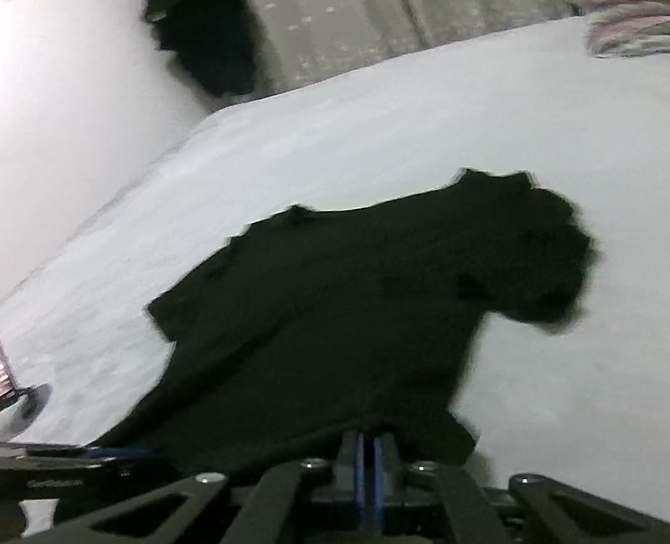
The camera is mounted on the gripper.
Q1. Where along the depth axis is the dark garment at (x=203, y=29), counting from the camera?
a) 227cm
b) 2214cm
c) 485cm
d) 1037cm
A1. a) 227cm

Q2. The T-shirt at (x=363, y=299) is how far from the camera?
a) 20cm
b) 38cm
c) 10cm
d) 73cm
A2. b) 38cm

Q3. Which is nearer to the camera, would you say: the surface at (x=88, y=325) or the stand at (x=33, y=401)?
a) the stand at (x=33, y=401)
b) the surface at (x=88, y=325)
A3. a) the stand at (x=33, y=401)

